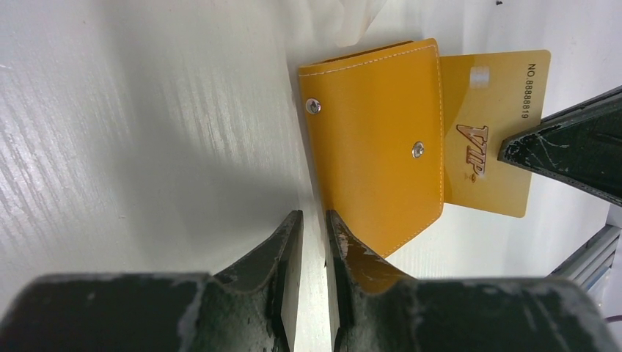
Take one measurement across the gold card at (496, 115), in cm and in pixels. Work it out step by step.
Real size ≈ 8.3 cm
Edge pixels: (495, 53), (499, 212)
Size in pixels = √((499 − 495)² + (212 − 53)²) = 159 px
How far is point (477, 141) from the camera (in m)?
0.165
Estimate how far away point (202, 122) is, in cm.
11.8
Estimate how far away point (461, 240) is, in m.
0.242
